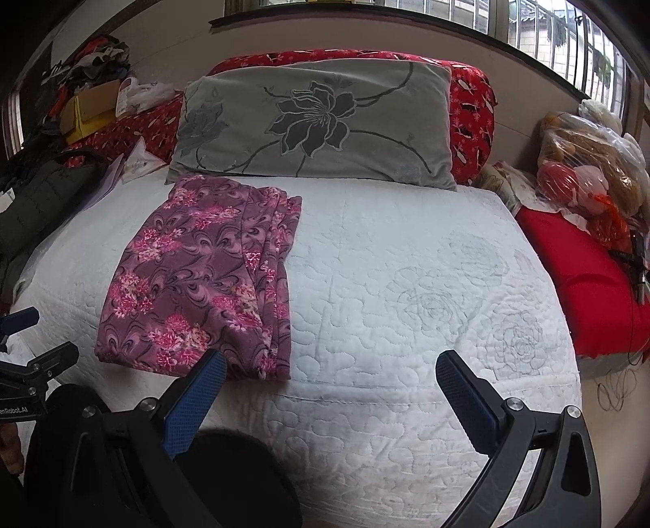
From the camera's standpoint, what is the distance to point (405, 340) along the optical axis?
0.731 feet

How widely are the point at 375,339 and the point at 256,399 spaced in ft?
0.390

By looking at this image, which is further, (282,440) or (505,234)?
(505,234)

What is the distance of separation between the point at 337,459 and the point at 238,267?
7.62 inches

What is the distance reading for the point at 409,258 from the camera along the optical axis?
0.298 metres

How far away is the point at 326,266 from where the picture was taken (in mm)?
283

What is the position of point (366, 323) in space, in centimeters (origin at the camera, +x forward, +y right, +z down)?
(23.4, 3.6, 4.6)

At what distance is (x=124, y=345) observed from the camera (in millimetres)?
160

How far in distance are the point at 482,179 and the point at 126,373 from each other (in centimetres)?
97.5

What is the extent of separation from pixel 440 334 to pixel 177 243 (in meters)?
0.297

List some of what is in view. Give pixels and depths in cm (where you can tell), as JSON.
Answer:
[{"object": "barred window", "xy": [548, 29]}, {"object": "grey flower-print pillow", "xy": [317, 126], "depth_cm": 40.8}, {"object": "red cushion", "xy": [581, 276]}, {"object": "white quilted cover", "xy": [406, 284], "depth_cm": 27.0}]

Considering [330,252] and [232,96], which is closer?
[330,252]

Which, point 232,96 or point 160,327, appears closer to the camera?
point 160,327

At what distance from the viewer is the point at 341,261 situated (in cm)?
29.0

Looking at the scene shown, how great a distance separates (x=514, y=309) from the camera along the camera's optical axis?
24.6 cm

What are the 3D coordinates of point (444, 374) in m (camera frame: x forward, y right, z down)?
(0.093, 0.050, 0.043)

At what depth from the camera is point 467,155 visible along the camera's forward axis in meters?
0.494

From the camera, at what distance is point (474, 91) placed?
39.5 cm
